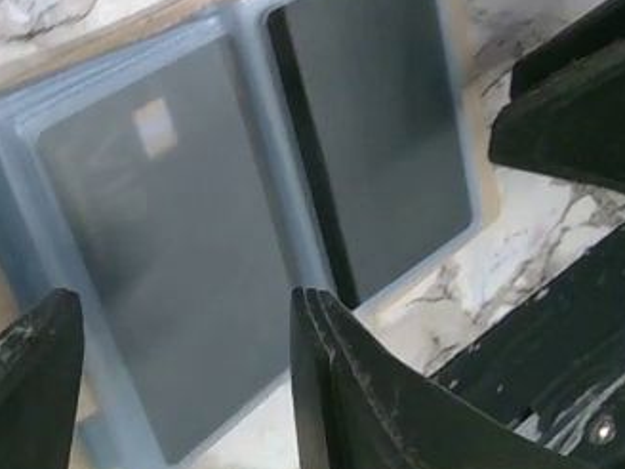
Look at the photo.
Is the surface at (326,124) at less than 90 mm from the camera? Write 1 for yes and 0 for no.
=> 0
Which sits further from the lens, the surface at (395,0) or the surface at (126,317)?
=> It would be the surface at (395,0).
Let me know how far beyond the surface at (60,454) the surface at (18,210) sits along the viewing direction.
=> It's 29 mm deeper.
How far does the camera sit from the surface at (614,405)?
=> Maybe 339 mm.
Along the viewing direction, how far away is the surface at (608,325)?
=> 326 mm from the camera.
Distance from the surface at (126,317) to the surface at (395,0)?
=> Straight line: 104 mm.
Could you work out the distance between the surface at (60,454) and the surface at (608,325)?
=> About 251 mm apart.
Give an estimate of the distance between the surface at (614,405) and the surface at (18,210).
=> I get 263 mm.
